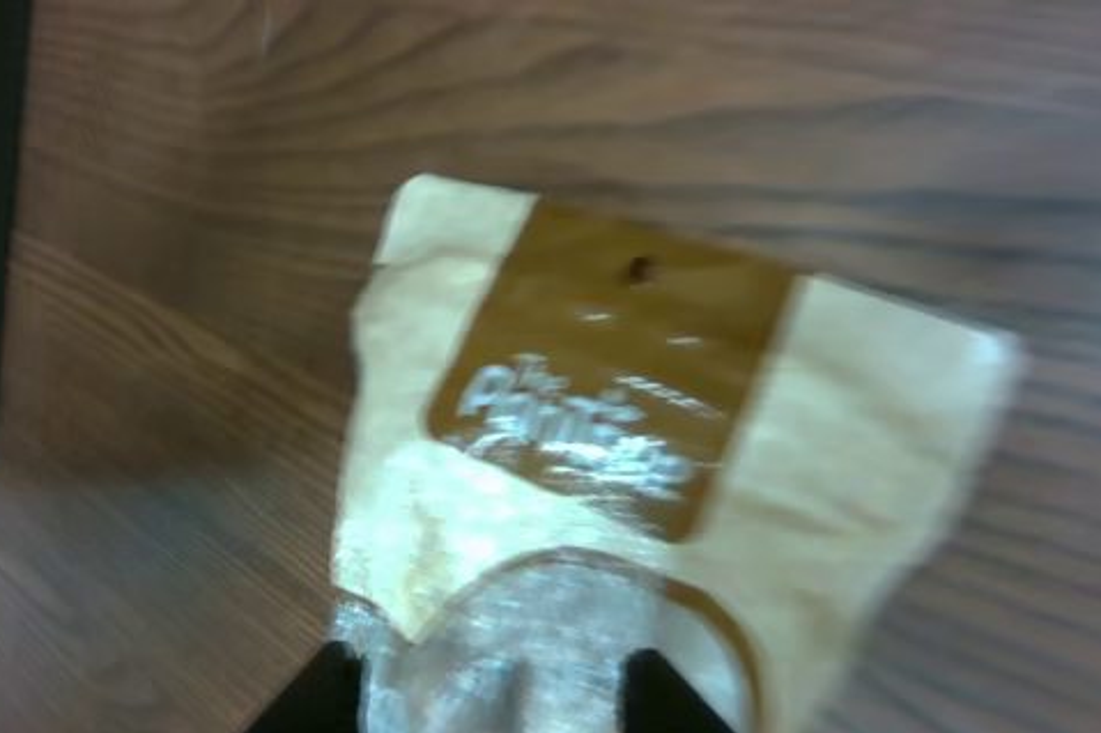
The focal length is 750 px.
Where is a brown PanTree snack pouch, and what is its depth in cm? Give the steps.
Position in the image: (653, 403)
Endpoints: (361, 372), (919, 559)
Apparent size = √((919 - 361)² + (559 - 372)²) = 589 px
True size ≈ 13.7 cm
Distance from the camera = focal length · true size / apparent size = 750 · 13.7 / 589 = 17.4 cm
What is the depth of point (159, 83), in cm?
29.2
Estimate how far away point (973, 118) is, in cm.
15.1
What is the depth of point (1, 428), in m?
0.377
